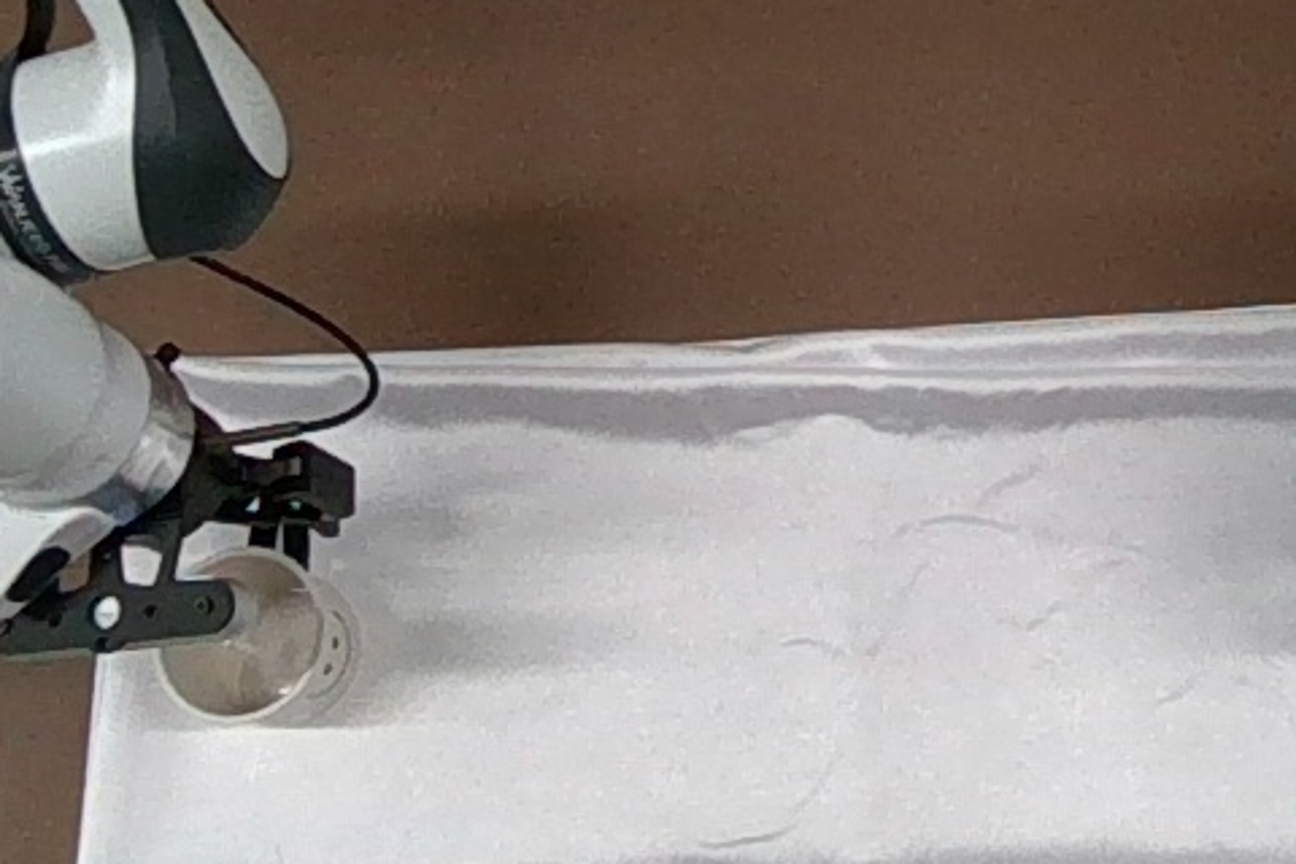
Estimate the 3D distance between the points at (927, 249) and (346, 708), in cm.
43.9
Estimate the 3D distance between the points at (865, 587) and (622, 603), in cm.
14.3
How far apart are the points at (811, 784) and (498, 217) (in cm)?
40.2
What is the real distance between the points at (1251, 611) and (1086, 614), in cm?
9.5
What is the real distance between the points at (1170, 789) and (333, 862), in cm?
47.1
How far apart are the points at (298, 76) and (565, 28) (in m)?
0.180
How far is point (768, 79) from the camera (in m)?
1.158
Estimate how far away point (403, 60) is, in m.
1.175
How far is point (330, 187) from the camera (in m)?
1.148
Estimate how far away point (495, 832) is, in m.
1.001
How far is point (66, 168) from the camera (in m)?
0.708
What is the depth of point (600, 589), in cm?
104.5
